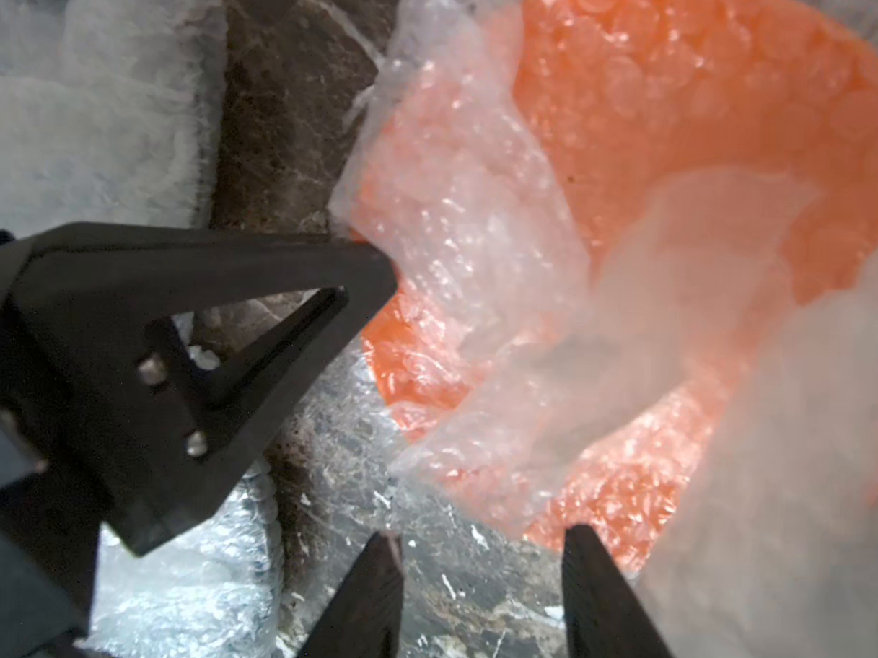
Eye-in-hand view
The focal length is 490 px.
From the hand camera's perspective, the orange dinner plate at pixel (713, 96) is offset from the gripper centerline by 7.3 cm up.
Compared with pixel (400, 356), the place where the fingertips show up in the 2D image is lower.
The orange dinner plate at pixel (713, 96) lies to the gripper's right.
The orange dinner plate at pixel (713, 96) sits 10.9 cm from the camera.
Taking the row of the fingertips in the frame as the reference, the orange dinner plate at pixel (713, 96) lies above it.
